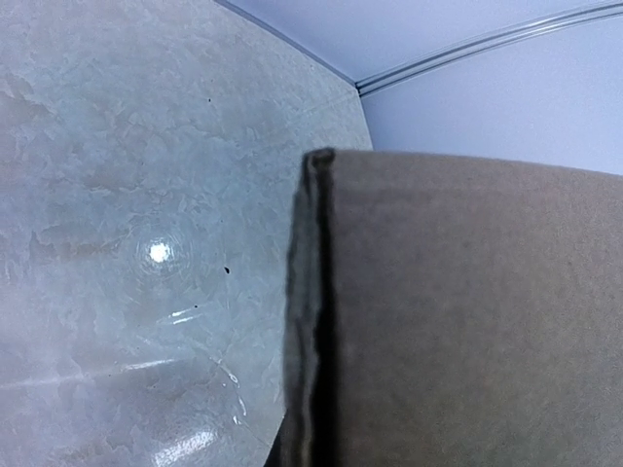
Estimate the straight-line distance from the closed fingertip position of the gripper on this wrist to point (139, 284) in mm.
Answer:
199

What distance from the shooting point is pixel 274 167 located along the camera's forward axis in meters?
0.417

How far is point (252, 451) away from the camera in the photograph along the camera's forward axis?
0.285 metres

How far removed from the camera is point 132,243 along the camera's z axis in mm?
242

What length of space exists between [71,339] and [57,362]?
0.019 m

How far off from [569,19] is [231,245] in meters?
0.839

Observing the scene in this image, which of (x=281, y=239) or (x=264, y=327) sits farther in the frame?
(x=281, y=239)

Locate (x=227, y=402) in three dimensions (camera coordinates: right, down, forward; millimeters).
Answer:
(-77, 153, 280)

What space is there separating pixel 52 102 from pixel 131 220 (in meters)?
0.117

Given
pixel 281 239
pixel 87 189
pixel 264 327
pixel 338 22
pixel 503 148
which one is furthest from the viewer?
pixel 503 148

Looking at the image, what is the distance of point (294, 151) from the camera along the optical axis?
0.464m

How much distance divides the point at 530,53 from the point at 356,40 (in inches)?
15.85

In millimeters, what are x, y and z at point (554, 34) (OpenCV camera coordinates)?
(548, -453, 551)

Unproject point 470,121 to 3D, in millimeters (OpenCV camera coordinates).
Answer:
(353, -252, 685)

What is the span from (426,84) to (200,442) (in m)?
0.815

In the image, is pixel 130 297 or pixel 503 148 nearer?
pixel 130 297

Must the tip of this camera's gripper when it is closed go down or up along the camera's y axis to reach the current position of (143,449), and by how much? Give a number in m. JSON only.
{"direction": "down", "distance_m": 0.111}

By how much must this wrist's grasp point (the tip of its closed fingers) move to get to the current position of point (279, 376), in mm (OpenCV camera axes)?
(-36, 101, 251)

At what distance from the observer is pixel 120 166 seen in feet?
0.799

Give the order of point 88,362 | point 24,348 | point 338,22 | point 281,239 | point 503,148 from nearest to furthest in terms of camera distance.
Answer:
point 24,348 → point 88,362 → point 281,239 → point 338,22 → point 503,148

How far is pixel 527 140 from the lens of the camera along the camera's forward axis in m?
0.614

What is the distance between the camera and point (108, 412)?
0.625 ft

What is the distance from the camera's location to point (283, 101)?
46.9 centimetres

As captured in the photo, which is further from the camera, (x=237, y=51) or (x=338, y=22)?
(x=338, y=22)

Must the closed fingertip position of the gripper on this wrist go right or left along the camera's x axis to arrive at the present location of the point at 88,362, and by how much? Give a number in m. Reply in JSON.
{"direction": "left", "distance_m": 0.155}

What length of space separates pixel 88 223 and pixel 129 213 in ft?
0.126

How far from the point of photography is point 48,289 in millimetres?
179
